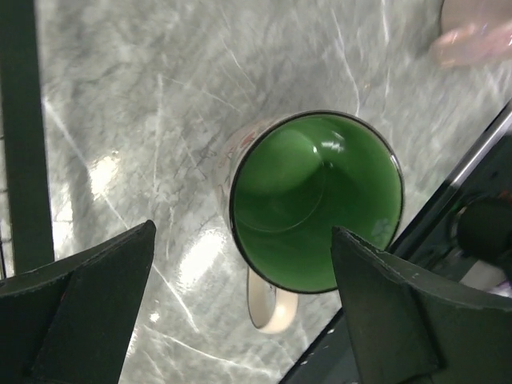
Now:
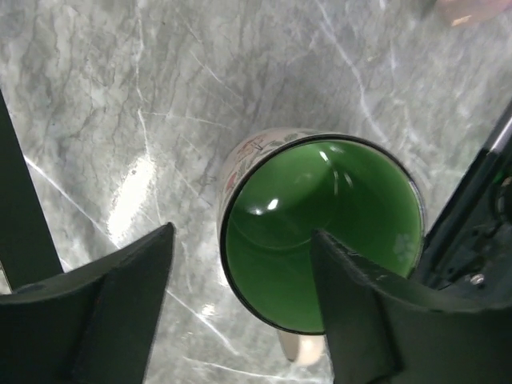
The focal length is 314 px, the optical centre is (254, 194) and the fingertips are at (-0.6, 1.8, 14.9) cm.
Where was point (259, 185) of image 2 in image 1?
[258, 164]
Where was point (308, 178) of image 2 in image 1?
[300, 169]
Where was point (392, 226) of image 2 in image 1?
[373, 214]
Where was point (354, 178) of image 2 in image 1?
[342, 173]
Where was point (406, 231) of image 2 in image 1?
[385, 216]
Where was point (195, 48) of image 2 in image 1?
[224, 32]
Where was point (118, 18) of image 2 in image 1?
out of view
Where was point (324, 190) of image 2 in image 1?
[312, 183]
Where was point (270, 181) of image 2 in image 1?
[268, 162]
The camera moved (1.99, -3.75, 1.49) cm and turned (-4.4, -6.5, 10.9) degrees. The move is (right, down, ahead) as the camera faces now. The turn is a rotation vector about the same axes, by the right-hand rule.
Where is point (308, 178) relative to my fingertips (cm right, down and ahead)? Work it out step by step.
Same point in image 1: (300, 169)
Lens distortion: small
With the camera's turn undone = (300, 169) rotated by (4.4, 6.5, -10.9) degrees = (329, 132)
Parallax in y = 132 - 178 = -46 px
Pixels from centre = 132 - 194 = -62 px
Depth = (focal length · move down - pixels from centre · move ahead) / parallax = (314 · (-3.75) - (-62) · 1.49) / (-46) = (-1177.5 - (-92.38)) / (-46) = -1085.12 / (-46) = 23.6 cm
Right of the camera = (x - centre x) · depth / focal length = (308 - 254) · 23.6 / 314 = 4.1 cm
Down from the camera = (y - centre y) · depth / focal length = (178 - 194) · 23.6 / 314 = -1.2 cm
Offset = (right, down, depth) - fingertips = (4.1, -1.2, 23.6) - (-0.6, 1.8, 14.9) = (4.7, -3.0, 8.7) cm
Between the fingers? no
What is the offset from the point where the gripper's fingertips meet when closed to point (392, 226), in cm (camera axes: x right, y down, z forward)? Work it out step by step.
Same point in image 1: (373, 214)
Lens distortion: small
With the camera's turn undone = (373, 214) rotated by (4.4, 6.5, -10.9) degrees = (415, 163)
Parallax in y = 163 - 226 = -63 px
Pixels from centre = 163 - 194 = -31 px
Depth = (focal length · move down - pixels from centre · move ahead) / parallax = (314 · (-3.75) - (-31) · 1.49) / (-63) = (-1177.5 - (-46.19)) / (-63) = -1131.31 / (-63) = 18.0 cm
Right of the camera = (x - centre x) · depth / focal length = (392 - 254) · 18.0 / 314 = 7.9 cm
Down from the camera = (y - centre y) · depth / focal length = (226 - 194) · 18.0 / 314 = 1.8 cm
Offset = (right, down, depth) - fingertips = (7.9, 1.8, 18.0) - (-0.6, 1.8, 14.9) = (8.5, 0.0, 3.1) cm
Between the fingers? no
